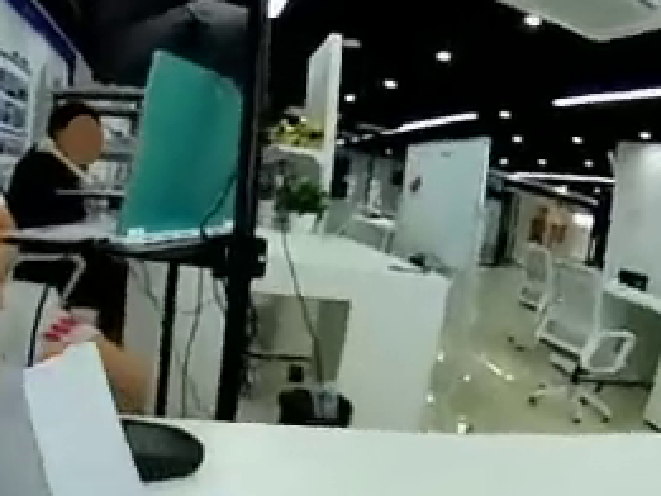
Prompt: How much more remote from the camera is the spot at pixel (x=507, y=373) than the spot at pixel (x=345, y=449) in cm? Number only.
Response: 321.0

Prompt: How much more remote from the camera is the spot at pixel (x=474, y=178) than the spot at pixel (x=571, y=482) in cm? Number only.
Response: 188.5

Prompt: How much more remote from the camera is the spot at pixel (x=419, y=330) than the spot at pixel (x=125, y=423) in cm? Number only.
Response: 161.1

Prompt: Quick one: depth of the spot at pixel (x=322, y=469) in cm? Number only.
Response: 41.9

